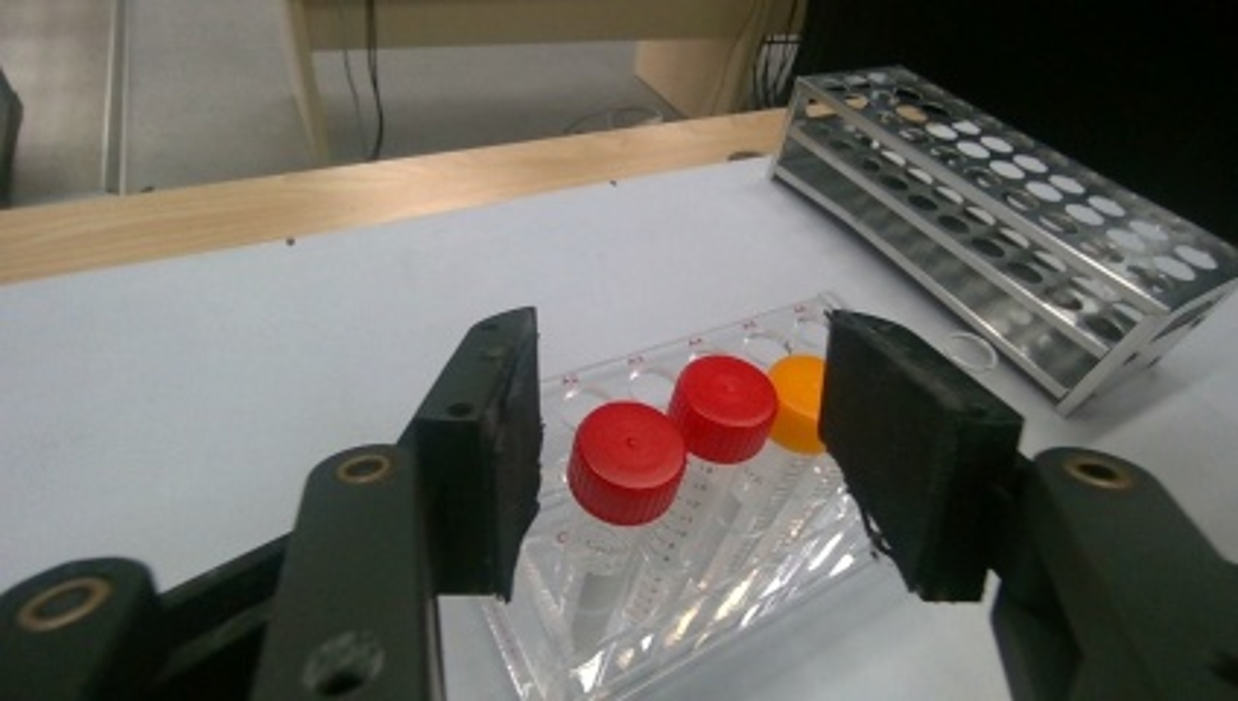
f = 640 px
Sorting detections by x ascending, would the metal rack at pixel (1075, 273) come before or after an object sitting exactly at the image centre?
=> after
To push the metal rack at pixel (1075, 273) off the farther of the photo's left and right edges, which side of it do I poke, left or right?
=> right
